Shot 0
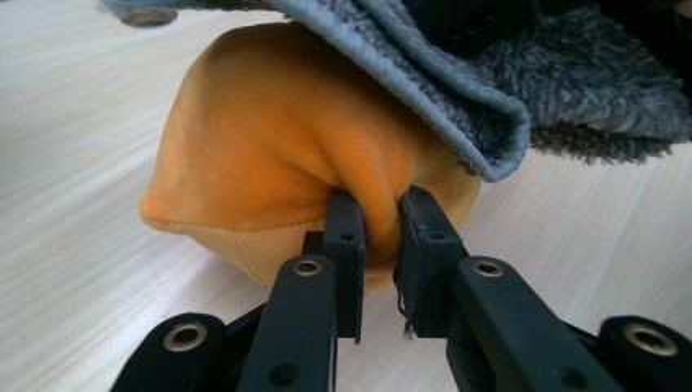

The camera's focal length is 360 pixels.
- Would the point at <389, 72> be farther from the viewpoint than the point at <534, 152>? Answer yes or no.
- no
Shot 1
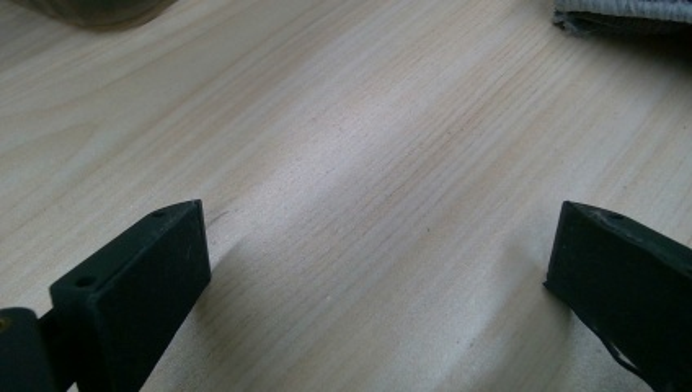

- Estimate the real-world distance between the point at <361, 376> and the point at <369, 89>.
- roughly 3.6 inches
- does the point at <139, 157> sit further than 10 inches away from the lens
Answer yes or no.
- no
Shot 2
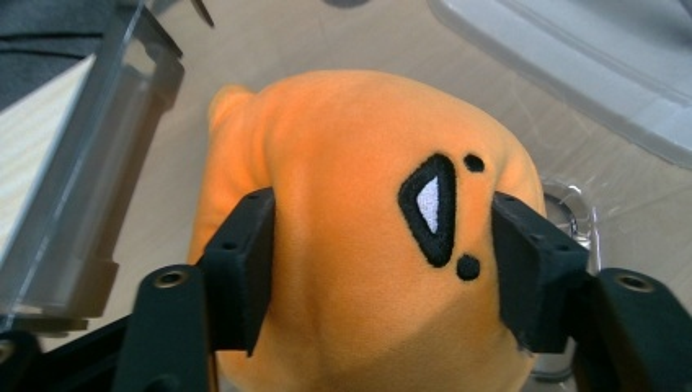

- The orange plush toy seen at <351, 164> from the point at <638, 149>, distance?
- roughly 8.9 inches
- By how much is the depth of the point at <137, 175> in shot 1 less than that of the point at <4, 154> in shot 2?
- 5.3 inches
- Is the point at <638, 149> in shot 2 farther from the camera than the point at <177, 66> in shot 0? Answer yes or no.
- no
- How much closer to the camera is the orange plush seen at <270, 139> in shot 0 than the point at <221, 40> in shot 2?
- 6.8 inches
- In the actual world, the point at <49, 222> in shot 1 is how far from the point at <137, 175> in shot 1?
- roughly 1.1 inches
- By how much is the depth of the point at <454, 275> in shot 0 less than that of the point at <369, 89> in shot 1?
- 2.0 inches
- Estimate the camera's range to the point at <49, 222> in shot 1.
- roughly 4.2 inches
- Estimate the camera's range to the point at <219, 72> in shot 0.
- roughly 3.8 inches
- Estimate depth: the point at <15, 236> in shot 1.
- roughly 4.1 inches
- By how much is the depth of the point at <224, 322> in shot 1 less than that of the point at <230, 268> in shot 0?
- 3.6 inches
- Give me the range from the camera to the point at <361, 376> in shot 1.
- roughly 3.4 inches
